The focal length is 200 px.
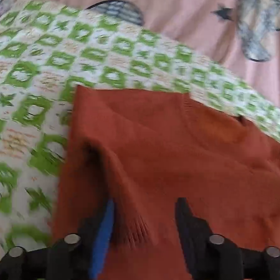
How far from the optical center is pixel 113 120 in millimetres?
216

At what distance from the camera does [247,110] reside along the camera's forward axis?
1.360ft

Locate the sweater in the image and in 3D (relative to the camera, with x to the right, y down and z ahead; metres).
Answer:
(180, 167), at (0.044, 0.030, 0.209)

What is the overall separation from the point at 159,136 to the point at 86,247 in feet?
0.58

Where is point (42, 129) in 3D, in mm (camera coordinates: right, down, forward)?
(-103, -12, 186)

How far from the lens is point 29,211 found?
13.3 cm

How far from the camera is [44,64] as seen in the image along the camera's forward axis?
0.23 meters

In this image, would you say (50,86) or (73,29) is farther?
(73,29)

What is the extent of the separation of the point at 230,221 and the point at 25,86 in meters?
0.30

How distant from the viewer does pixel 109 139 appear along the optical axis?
0.20m

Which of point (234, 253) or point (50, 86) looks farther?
point (50, 86)

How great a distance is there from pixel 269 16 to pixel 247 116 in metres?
0.26

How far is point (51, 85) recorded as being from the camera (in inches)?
8.77

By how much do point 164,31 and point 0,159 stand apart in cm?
38.6

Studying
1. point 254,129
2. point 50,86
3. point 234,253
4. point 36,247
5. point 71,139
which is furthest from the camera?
point 254,129

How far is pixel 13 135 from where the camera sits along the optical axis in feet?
0.55

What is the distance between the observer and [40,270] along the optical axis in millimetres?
61

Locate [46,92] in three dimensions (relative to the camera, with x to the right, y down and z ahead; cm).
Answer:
(-11.4, -5.9, 21.4)
